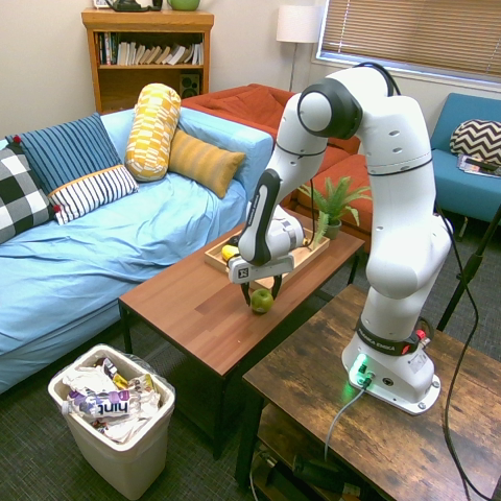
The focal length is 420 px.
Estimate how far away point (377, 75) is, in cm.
77.4
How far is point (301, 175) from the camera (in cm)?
92.3
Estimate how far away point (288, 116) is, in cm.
88.9
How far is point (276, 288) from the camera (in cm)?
127.1
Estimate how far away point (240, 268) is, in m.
1.20
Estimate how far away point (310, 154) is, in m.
0.90
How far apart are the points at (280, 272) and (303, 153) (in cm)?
43.8
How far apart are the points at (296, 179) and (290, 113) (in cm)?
14.1
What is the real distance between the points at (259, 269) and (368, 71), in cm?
60.5
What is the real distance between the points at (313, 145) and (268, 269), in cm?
44.0
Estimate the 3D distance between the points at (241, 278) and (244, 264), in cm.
4.5
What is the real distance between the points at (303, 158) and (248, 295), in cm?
49.7
